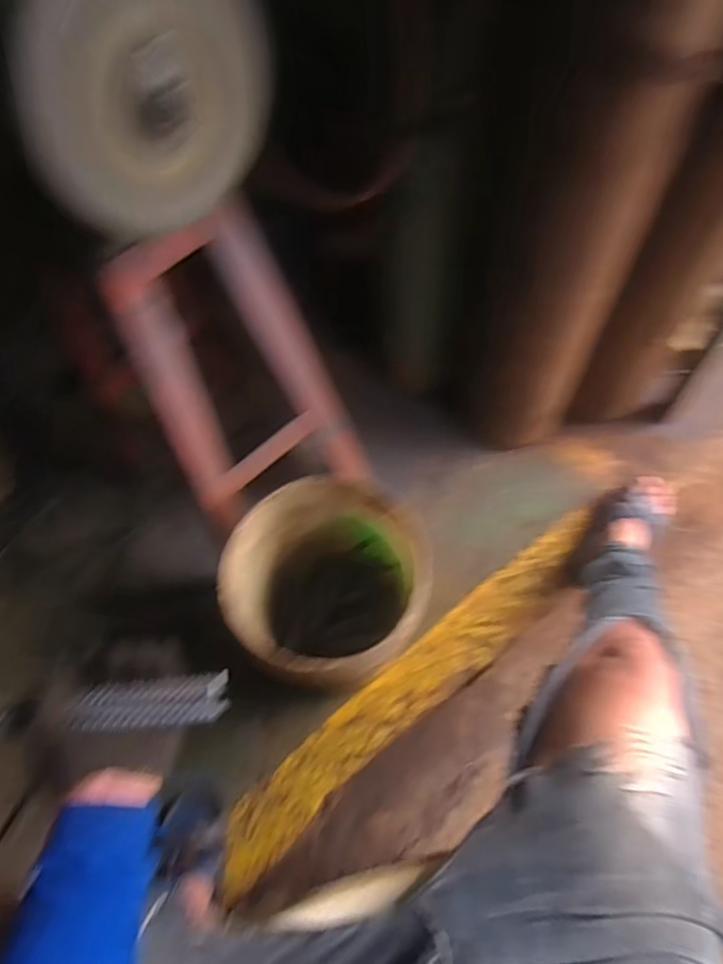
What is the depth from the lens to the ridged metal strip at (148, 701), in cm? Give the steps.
Edges: (67, 713), (228, 696)
Physical span across the view ≈ 14.5 cm
Span in the image = √((228 - 67)² + (713 - 696)²) = 162 px
Focal length ≈ 550 px
Distance = focal length · physical span / span in the image = 550 · 14.5 / 162 = 49.2 cm
